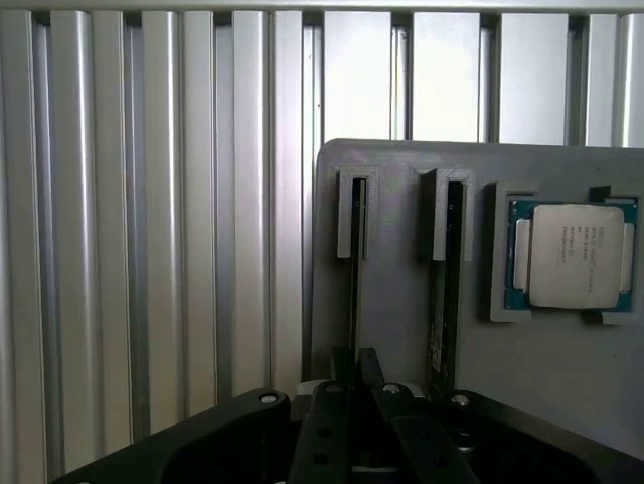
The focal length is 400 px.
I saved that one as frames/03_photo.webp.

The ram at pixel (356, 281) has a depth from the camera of 159 mm.
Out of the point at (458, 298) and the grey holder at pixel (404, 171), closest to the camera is the point at (458, 298).
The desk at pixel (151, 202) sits 178 mm from the camera.
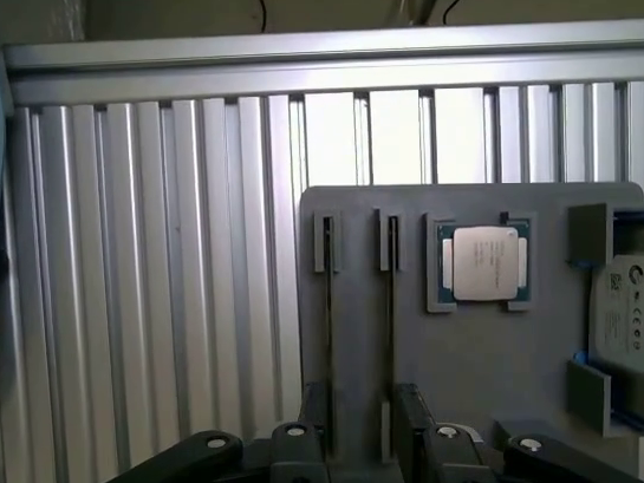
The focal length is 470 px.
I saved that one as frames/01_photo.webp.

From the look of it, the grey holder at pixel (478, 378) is 279 mm from the camera.
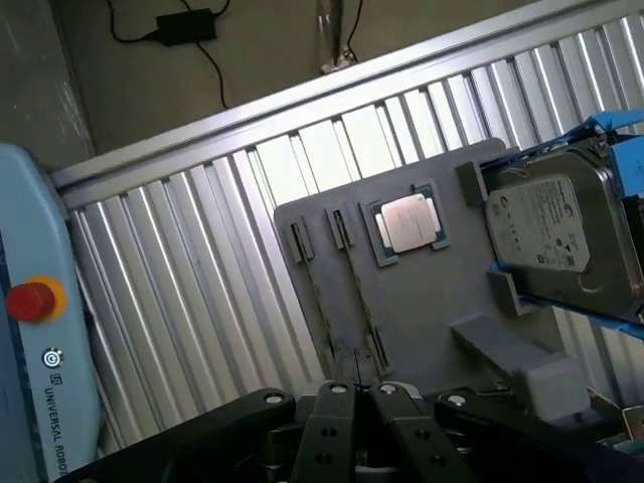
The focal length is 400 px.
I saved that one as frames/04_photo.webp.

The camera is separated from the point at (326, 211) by 318 mm.
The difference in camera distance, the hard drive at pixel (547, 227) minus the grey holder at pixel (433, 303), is -92 mm.
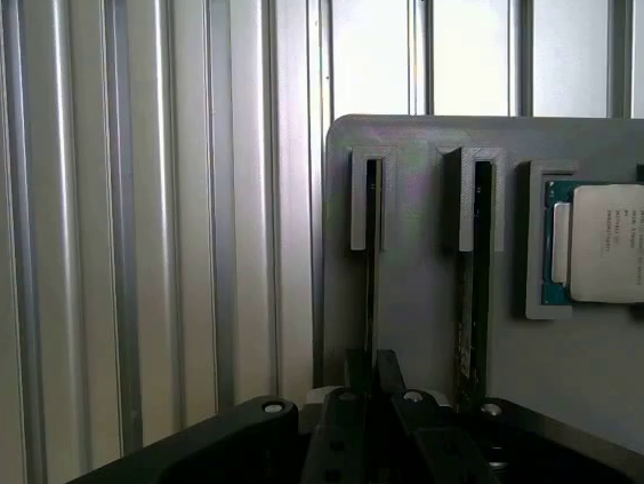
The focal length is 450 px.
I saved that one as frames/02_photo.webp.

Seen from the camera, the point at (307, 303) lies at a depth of 180 mm.
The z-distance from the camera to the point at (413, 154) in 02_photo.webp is 169 mm.
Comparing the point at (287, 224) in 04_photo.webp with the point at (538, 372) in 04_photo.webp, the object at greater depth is the point at (287, 224) in 04_photo.webp.
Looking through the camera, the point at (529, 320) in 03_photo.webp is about 172 mm away.
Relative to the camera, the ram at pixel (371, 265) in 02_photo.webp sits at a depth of 159 mm.
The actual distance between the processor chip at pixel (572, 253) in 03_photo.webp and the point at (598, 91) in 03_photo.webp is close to 80 mm.
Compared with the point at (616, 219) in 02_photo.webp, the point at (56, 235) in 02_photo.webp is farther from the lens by 28 mm.
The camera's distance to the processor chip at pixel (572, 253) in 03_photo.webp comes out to 157 mm.
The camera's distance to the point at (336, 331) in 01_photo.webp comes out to 279 mm.
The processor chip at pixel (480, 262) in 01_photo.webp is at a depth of 266 mm.
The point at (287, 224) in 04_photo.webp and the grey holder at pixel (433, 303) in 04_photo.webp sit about 143 mm from each other.
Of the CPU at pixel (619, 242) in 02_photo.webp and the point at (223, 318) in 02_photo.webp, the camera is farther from the point at (223, 318) in 02_photo.webp.
